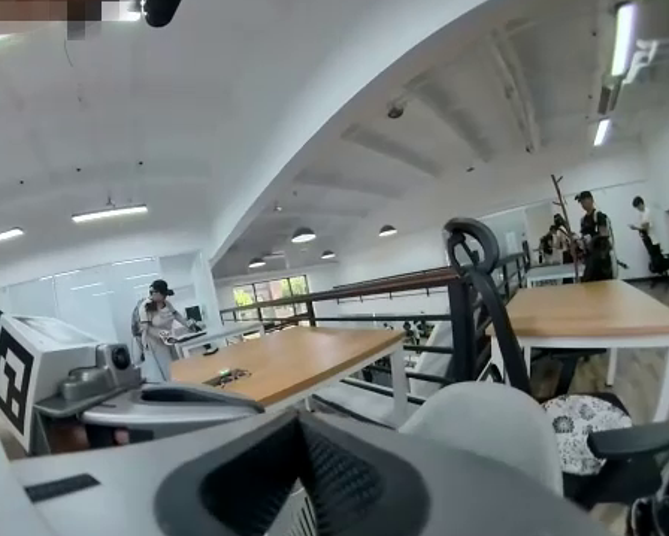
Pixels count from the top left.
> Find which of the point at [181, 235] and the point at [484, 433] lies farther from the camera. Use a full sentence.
Between the point at [181, 235] and the point at [484, 433], the object deeper in the scene is the point at [181, 235].
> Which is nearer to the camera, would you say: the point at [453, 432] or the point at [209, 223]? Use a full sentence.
Measured from the camera, the closer of the point at [453, 432] and the point at [209, 223] is the point at [453, 432].
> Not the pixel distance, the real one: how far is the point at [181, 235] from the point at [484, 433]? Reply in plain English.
Straight-line distance, the point at [181, 235] to the point at [484, 433]: 5.12 m.
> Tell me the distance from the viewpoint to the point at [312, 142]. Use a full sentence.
By my estimate, the point at [312, 142] is 1.67 m from the camera.
